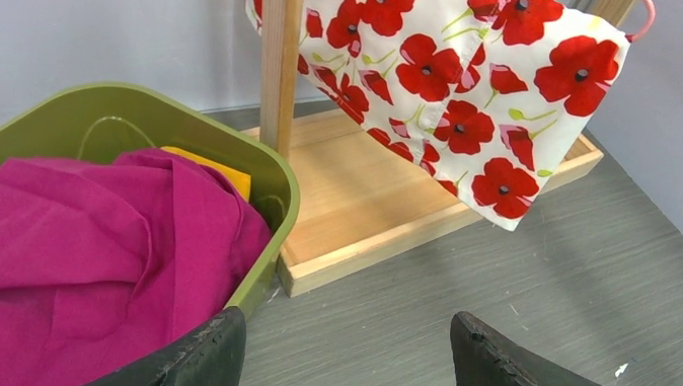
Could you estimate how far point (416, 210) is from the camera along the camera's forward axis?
0.59 meters

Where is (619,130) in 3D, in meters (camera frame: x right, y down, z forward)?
(0.514, -0.116, 0.792)

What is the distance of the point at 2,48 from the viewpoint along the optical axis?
547 mm

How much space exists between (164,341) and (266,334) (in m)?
0.19

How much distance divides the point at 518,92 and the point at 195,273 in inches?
10.86

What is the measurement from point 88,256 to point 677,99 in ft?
2.79

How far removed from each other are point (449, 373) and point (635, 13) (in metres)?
0.69

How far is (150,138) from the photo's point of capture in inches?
19.29

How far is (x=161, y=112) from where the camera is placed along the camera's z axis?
45.9cm

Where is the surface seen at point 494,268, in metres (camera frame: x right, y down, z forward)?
(0.200, 0.100, 0.564)

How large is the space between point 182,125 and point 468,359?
41.7 centimetres

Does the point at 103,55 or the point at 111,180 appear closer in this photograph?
the point at 111,180

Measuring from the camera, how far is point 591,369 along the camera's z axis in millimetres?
502

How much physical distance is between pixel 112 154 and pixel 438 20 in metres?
0.37

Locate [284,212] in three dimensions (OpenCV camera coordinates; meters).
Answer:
(-0.056, 0.019, 0.430)

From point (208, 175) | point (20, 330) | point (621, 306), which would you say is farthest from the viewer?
point (621, 306)

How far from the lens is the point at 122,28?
571mm

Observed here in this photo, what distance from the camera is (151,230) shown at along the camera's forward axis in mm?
354

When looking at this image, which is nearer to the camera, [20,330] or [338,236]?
[20,330]

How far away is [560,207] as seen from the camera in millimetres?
645

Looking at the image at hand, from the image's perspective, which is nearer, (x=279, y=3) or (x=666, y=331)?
(x=279, y=3)

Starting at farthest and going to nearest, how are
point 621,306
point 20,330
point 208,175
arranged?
point 621,306 > point 208,175 > point 20,330

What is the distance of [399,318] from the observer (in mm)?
504
